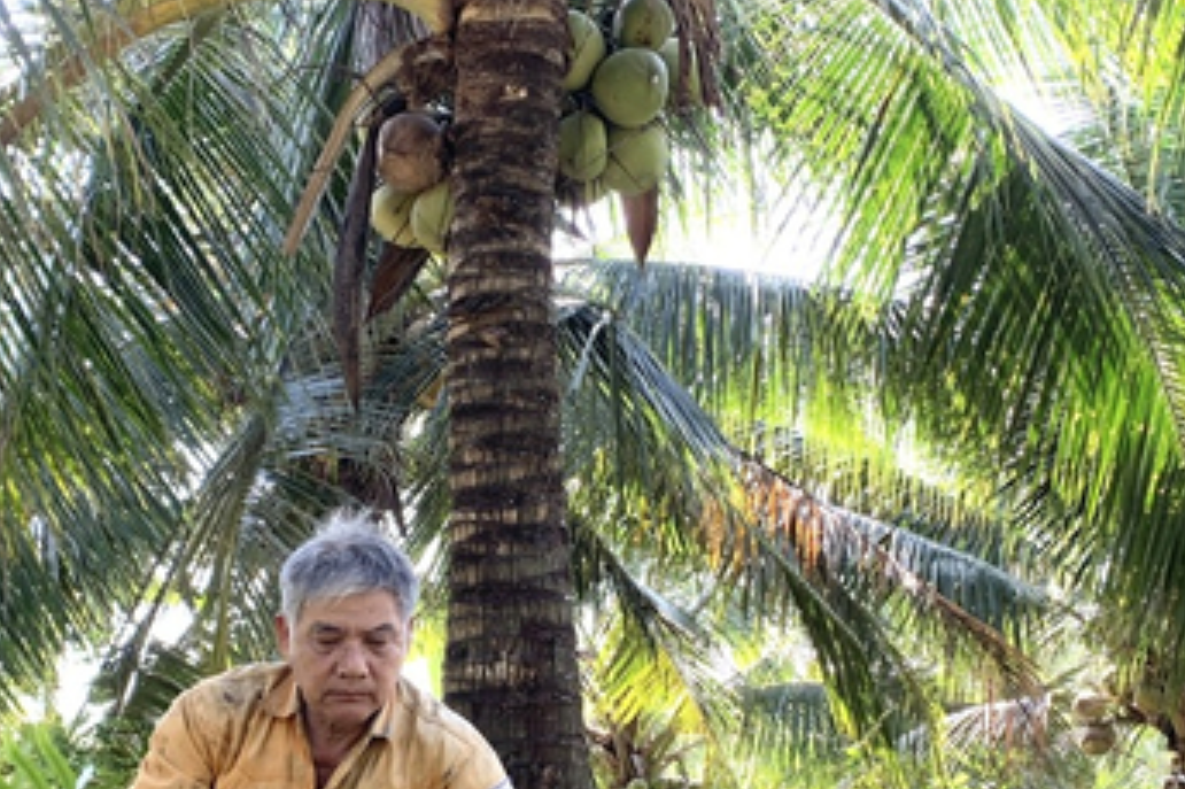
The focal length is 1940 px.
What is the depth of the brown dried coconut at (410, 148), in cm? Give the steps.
Opposite edges: (410, 111), (411, 195)
True span: about 17.0 cm
Apparent span = sqrt((411 - 410)^2 + (195 - 111)^2) = 84 px
Distance = focal length * true span / apparent span = 1940 * 17.0 / 84 = 392.6 cm
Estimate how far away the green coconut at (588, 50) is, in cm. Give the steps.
Opposite edges: (582, 11), (577, 91)
True span: about 16.8 cm
Apparent span = sqrt((582 - 577)^2 + (91 - 11)^2) = 80 px
Distance = focal length * true span / apparent span = 1940 * 16.8 / 80 = 407.4 cm
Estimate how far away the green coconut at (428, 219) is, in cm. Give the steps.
Opposite edges: (441, 183), (430, 255)
True span: about 15.1 cm
Apparent span = sqrt((441 - 430)^2 + (255 - 183)^2) = 73 px
Distance = focal length * true span / apparent span = 1940 * 15.1 / 73 = 401.3 cm
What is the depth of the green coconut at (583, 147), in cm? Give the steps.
Opposite edges: (583, 111), (583, 184)
True span: about 15.4 cm
Apparent span = 184 - 111 = 73 px
Distance = focal length * true span / apparent span = 1940 * 15.4 / 73 = 409.3 cm
